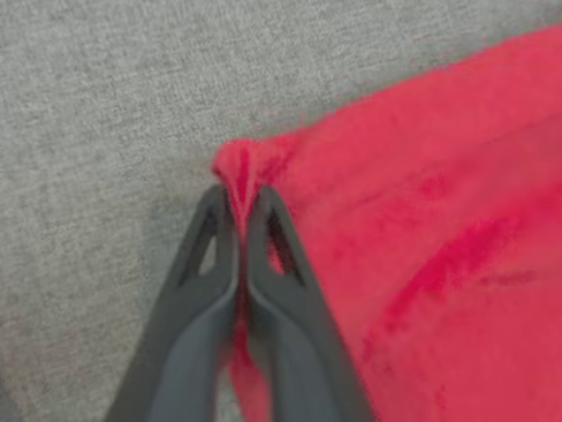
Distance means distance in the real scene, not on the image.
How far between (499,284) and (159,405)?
0.129 m

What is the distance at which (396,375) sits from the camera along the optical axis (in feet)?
0.526

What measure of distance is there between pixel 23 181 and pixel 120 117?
3.0 cm

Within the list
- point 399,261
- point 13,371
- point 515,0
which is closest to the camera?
point 13,371

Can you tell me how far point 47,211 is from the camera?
13.8 cm

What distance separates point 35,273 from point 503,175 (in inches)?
5.14

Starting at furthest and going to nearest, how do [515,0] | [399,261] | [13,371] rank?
[515,0] → [399,261] → [13,371]

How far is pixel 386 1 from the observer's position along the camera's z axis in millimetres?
166

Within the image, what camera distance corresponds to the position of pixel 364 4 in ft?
0.539

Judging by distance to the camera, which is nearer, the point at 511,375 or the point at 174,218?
the point at 174,218

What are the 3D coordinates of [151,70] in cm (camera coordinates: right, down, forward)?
(-3.5, -3.8, 14.7)

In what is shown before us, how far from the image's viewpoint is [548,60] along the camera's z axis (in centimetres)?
16.6

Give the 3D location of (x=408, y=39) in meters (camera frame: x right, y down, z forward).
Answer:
(0.037, -0.051, 0.167)

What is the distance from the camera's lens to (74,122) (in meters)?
0.141

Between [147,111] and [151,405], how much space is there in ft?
0.321

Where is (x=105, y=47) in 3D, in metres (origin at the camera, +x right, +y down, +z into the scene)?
(-0.047, -0.044, 0.145)

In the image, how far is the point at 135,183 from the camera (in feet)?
0.474

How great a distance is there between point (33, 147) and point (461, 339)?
0.128 metres

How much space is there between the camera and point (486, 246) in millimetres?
167

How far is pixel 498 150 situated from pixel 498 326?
0.165 ft

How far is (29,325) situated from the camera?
0.136 meters
